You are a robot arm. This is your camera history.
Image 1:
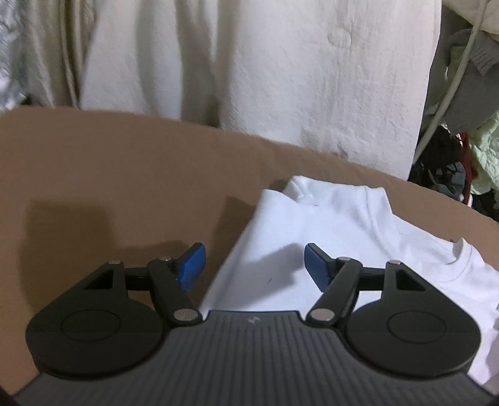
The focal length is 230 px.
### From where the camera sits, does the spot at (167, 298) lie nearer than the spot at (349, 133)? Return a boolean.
true

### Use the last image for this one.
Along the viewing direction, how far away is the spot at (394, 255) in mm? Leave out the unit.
199

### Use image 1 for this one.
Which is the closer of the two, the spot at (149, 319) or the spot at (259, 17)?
spot at (149, 319)

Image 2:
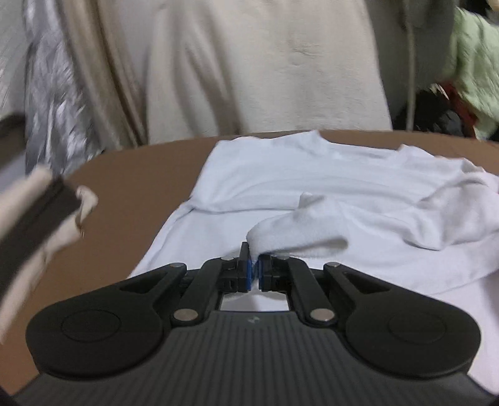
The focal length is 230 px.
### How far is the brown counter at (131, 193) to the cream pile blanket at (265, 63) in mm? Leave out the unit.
435

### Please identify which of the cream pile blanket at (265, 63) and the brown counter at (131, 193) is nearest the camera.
brown counter

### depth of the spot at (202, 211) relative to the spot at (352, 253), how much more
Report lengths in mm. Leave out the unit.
103

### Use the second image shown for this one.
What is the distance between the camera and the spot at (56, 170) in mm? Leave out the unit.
713

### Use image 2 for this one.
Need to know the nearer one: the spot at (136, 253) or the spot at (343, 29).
spot at (136, 253)

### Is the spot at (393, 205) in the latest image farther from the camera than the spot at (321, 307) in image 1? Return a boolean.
true

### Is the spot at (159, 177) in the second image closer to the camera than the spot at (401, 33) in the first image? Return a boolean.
false

